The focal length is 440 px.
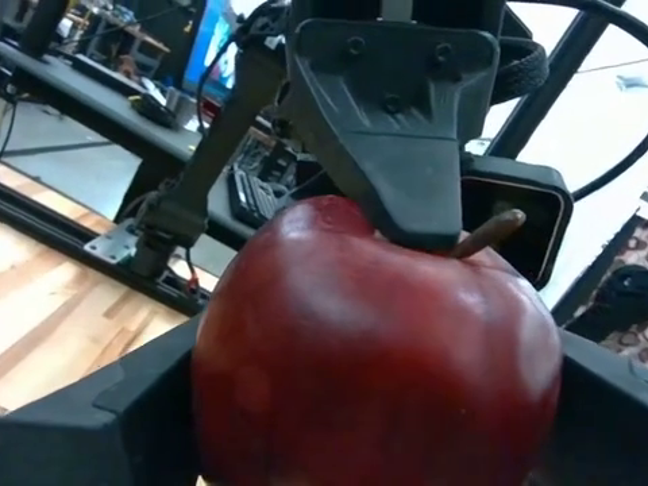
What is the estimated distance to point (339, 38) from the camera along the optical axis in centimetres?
11.5

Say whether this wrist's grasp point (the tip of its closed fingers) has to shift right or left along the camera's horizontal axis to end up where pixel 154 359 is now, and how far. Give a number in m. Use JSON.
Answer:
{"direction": "left", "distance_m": 0.038}

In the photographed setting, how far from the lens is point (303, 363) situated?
6.3cm

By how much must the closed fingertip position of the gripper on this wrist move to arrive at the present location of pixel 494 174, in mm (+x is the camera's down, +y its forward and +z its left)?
(-46, 60, -57)

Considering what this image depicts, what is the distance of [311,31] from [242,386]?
0.298ft

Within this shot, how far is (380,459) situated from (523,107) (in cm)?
63.9

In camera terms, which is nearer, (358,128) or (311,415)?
(311,415)

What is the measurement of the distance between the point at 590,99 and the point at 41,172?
3.767 metres

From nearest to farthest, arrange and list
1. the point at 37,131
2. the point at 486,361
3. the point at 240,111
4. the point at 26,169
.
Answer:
the point at 486,361 → the point at 240,111 → the point at 26,169 → the point at 37,131

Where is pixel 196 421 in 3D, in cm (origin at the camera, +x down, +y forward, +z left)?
(3.1, 7.6, 2.2)

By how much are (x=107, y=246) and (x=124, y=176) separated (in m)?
3.273

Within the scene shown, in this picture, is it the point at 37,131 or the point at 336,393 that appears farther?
the point at 37,131

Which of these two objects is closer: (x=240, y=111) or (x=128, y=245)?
(x=240, y=111)

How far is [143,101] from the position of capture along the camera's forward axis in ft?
3.428

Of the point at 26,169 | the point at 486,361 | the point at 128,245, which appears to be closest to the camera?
the point at 486,361

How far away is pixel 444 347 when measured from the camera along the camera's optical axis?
0.062 m

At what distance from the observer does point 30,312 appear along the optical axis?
475 mm

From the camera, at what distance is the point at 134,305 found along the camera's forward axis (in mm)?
599

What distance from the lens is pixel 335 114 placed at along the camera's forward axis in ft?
0.321

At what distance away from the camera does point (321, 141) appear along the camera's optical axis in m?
0.095

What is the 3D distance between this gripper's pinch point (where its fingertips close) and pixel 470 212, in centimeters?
8.9

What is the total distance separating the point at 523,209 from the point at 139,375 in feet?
0.491

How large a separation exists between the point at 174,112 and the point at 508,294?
1171 millimetres

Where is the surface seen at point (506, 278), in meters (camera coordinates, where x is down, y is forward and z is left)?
(0.006, 0.075, -0.031)

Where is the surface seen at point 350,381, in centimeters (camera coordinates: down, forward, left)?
(2.0, 6.2, -0.4)

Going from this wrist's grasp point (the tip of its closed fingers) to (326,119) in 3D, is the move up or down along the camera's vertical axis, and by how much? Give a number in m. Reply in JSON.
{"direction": "up", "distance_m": 0.047}

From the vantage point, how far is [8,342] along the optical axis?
0.423 meters
